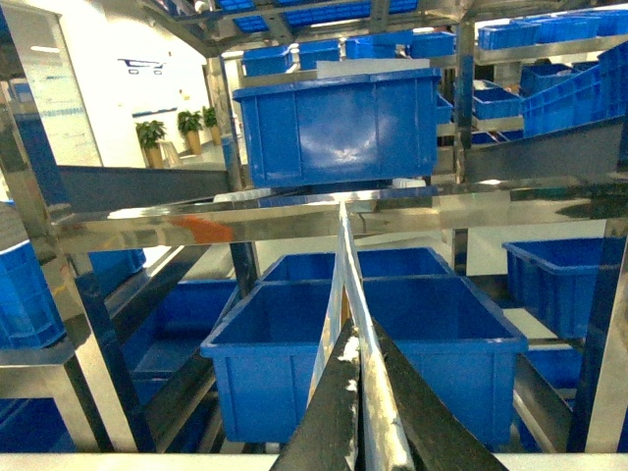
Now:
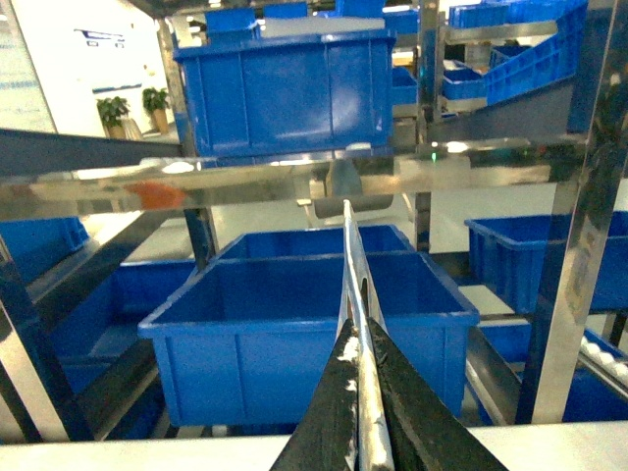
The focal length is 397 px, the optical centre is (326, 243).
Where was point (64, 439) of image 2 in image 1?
[132, 449]
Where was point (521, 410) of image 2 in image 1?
[573, 439]
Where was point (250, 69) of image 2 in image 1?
[303, 106]
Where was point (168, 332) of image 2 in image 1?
[227, 352]
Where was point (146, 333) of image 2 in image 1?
[207, 352]
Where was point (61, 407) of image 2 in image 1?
[131, 420]
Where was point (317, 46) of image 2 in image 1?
[366, 85]
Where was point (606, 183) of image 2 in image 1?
out of view
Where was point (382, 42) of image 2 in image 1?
[427, 80]
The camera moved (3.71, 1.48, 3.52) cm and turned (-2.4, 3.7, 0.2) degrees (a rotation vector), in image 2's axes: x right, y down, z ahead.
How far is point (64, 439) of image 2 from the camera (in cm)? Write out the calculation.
Match in image 1: (132, 449)
Lens distortion: too large to triangulate
Estimated depth ≈ 51.6 cm
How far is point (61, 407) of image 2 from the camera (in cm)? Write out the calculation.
Match in image 1: (131, 420)
Lens distortion: too large to triangulate
Estimated depth ≈ 50.6 cm
